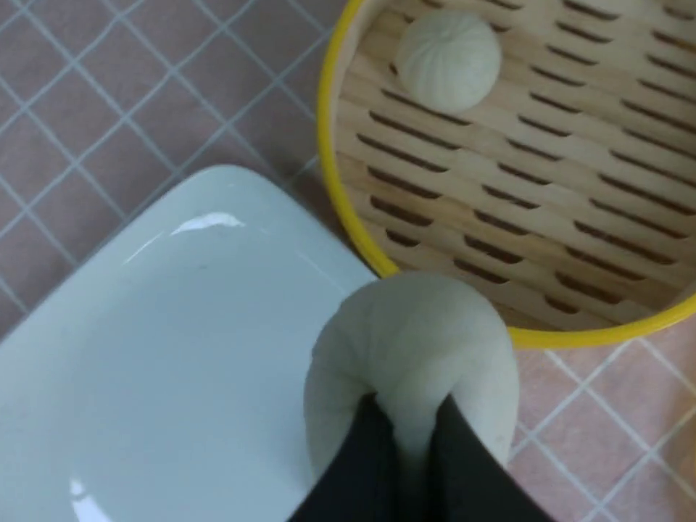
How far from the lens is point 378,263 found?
0.31 meters

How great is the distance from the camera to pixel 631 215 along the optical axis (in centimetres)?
33.3

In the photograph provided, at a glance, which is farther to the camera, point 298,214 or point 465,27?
point 298,214

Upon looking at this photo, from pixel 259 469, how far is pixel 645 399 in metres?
0.21

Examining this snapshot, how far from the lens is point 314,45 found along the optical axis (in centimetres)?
39.7

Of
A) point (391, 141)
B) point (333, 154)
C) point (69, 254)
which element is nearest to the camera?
point (333, 154)

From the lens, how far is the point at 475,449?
0.09m

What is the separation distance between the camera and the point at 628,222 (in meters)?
0.33

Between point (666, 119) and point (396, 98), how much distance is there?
0.14 m

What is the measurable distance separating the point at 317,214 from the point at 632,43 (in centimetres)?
19.4

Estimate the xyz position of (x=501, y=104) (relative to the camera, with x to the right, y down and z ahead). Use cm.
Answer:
(8.2, -8.4, 35.0)

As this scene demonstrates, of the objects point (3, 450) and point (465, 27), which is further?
point (3, 450)

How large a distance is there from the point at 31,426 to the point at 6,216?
4.94 inches

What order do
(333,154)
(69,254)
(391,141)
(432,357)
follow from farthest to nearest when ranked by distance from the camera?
(69,254), (391,141), (333,154), (432,357)

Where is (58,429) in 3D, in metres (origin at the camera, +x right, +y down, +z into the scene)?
(-0.162, 0.095, 0.377)

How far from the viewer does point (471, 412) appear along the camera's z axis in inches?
4.42

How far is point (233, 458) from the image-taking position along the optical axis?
14.26 inches

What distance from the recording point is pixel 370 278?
35.1 centimetres

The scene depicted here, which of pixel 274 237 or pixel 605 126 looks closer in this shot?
pixel 605 126

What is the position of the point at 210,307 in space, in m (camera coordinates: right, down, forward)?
(-0.078, 0.027, 0.376)

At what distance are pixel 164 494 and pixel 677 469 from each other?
27.4 cm

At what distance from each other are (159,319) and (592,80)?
27.1 centimetres

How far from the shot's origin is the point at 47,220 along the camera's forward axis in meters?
0.40
